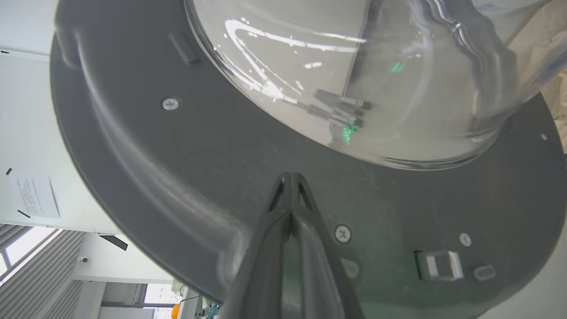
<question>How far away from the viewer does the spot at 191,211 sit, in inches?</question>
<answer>4.3</answer>
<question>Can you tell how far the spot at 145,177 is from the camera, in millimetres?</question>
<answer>115</answer>
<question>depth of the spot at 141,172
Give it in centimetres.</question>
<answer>11.5</answer>
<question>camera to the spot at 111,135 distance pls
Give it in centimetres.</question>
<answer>12.4</answer>
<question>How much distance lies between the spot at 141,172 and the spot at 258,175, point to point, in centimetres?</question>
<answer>6.2</answer>
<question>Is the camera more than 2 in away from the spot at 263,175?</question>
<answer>Yes</answer>
